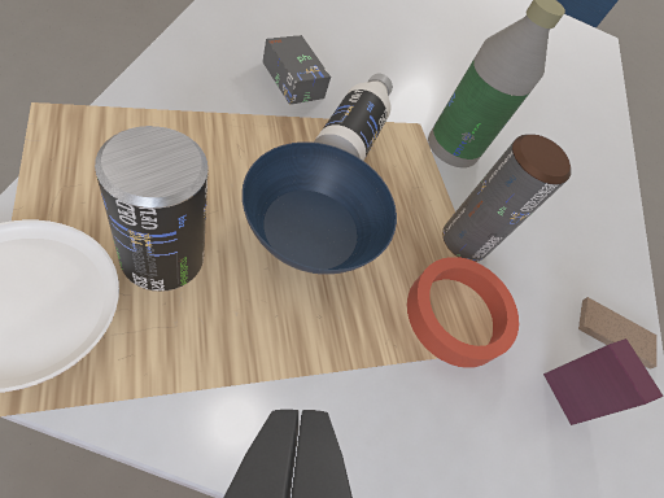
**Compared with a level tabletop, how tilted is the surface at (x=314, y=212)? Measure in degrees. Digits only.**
0

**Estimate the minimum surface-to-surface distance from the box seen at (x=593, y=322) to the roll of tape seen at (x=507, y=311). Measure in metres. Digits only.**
0.085

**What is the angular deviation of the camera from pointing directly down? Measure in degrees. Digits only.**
35

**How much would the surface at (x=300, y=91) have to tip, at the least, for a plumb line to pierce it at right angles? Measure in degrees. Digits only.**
90

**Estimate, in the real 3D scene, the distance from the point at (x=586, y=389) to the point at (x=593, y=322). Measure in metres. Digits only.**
0.101

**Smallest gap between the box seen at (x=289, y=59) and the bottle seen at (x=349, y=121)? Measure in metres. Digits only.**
0.026

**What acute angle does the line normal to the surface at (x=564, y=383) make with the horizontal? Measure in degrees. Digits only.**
0

